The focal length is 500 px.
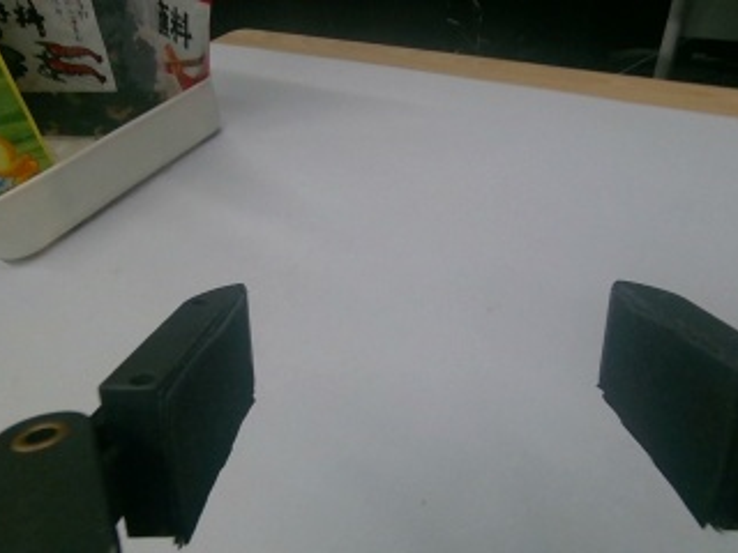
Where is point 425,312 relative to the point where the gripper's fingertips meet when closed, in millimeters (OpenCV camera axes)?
(18, 13, 157)

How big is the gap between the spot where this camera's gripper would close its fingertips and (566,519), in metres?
0.127

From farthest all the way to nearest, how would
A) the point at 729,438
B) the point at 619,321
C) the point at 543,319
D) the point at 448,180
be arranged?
the point at 448,180
the point at 543,319
the point at 619,321
the point at 729,438

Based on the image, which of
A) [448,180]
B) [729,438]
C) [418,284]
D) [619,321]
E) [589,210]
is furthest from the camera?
[448,180]

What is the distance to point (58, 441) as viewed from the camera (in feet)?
0.203

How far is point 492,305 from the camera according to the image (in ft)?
0.873

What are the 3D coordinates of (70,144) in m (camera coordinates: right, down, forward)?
(-0.243, -0.108, 0.413)

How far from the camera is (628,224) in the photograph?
296mm

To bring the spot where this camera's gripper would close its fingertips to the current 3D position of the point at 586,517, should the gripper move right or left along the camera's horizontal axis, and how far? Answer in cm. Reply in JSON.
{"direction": "right", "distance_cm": 6.9}

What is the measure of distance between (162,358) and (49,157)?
1.132ft

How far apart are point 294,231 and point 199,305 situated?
25.1 centimetres

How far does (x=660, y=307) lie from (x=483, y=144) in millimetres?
321

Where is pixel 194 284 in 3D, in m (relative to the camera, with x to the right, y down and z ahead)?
(-0.108, 0.005, 0.314)

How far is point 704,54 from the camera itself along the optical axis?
1710 mm

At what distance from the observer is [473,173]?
35.8 cm

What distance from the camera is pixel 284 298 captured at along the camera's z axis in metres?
0.293

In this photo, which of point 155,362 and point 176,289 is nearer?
point 155,362

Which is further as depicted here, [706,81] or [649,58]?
[649,58]

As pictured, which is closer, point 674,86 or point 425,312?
point 425,312

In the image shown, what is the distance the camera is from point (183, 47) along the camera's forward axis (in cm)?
39.8

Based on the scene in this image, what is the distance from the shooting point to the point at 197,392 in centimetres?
7.4

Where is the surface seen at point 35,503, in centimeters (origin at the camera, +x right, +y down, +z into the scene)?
(-3.4, 2.3, 5.2)

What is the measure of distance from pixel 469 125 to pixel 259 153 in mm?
176

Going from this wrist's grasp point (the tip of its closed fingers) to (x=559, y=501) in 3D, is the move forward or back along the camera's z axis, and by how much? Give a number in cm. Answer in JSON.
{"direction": "forward", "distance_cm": 7.7}

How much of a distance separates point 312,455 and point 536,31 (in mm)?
1956

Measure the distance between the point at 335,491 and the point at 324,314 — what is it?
10.0cm

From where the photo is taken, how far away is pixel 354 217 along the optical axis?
340 millimetres
